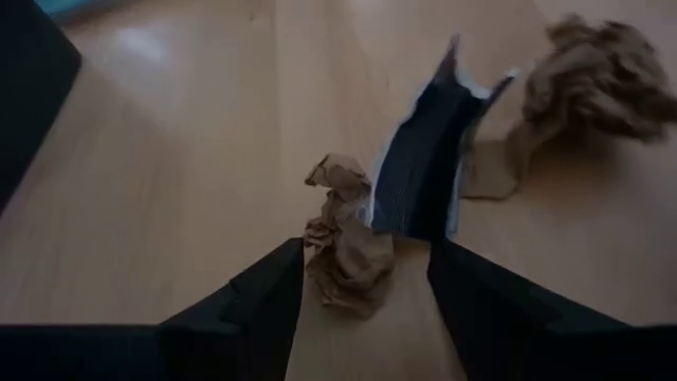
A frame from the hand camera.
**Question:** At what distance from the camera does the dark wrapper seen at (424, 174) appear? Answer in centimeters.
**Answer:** 10.6 centimeters

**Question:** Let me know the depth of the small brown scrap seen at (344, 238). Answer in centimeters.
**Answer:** 10.4 centimeters

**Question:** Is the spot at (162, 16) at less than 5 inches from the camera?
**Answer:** no

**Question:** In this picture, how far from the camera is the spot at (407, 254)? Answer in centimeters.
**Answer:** 11.0 centimeters

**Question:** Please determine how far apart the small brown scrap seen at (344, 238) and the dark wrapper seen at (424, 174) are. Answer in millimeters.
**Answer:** 32 millimeters

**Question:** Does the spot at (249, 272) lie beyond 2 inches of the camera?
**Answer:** yes

